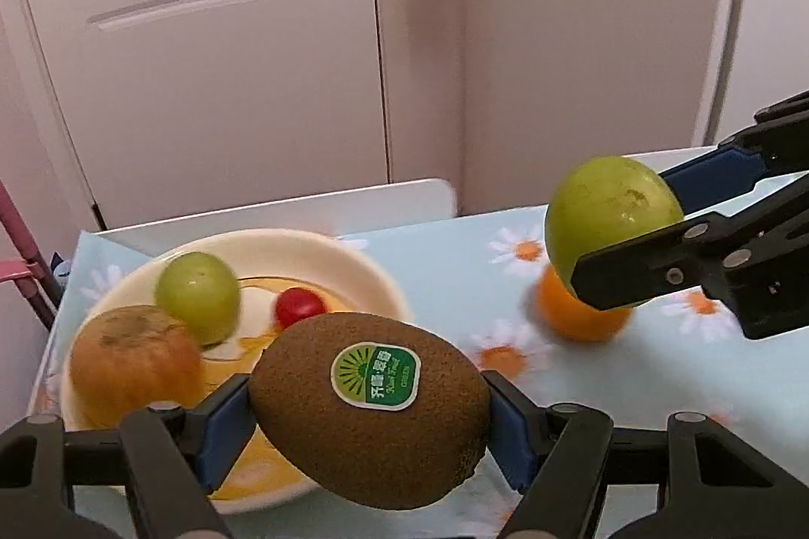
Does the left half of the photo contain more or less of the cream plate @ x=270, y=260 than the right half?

more

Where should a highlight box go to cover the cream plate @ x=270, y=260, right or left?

left

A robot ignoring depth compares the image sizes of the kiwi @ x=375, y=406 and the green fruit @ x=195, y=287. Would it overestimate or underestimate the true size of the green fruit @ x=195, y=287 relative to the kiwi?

underestimate

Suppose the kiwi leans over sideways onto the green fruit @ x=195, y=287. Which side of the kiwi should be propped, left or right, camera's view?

left

